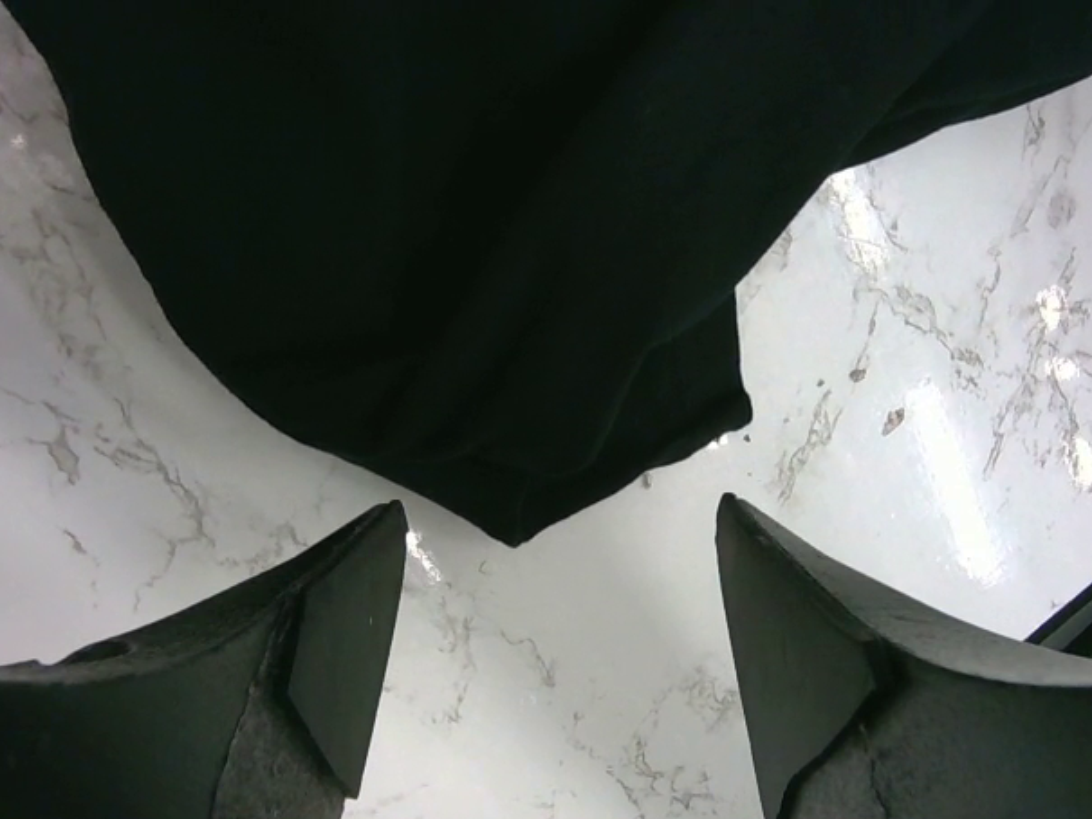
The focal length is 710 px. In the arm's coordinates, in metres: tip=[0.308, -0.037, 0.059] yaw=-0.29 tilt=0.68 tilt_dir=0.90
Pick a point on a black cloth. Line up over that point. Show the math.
Black cloth: at (453, 230)
Going straight down, the gripper lands at: (520, 470)
Error right in the picture ≈ -0.013 m
Error up in the picture ≈ 0.059 m
Picture right, in the arm's axes = (cos(yaw), sin(yaw)) = (cos(-0.29), sin(-0.29)) = (0.958, -0.286)
Picture up, in the arm's axes = (-sin(yaw), cos(yaw)) = (0.286, 0.958)
Move = error right · picture right + error up · picture up = -0.013 · (0.958, -0.286) + 0.059 · (0.286, 0.958) = (0.004, 0.060) m
Goal = tip + move = (0.308, -0.037) + (0.004, 0.060) = (0.312, 0.023) m
Length of the move = √(0.004² + 0.060²) = 0.060 m
Lined up to begin with (within 0.02 m)? 0.060 ≥ 0.02, so no
